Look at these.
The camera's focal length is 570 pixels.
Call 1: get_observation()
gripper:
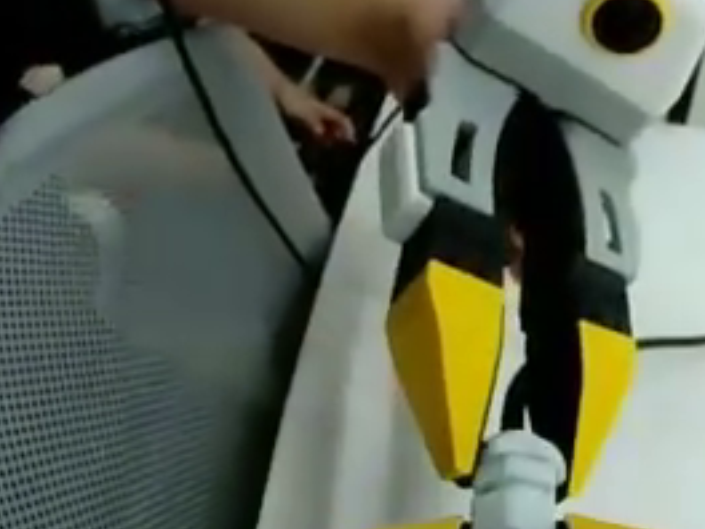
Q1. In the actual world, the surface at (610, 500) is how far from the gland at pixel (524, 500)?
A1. Around 5.9 inches, point to point.

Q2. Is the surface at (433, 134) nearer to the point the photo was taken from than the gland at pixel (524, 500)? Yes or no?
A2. no

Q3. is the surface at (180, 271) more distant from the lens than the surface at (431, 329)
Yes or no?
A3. yes

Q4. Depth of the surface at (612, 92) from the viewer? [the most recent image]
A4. That's 6.5 inches.

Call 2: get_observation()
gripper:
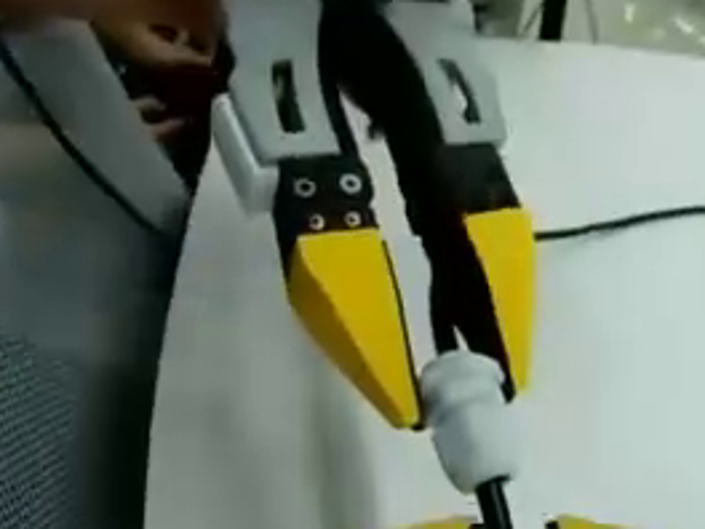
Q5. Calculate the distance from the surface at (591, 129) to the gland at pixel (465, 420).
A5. They're about 15.9 inches apart.

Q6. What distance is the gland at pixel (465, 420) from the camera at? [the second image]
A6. Maybe 4.7 inches.

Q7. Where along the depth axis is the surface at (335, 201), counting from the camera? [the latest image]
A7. 5.3 inches, roughly.

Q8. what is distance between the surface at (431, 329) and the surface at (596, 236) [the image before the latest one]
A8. The distance is about 2.7 inches.

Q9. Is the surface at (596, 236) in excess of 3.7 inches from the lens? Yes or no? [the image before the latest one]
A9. yes

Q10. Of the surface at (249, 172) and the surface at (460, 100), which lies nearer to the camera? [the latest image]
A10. It looks like the surface at (249, 172) is nearer.

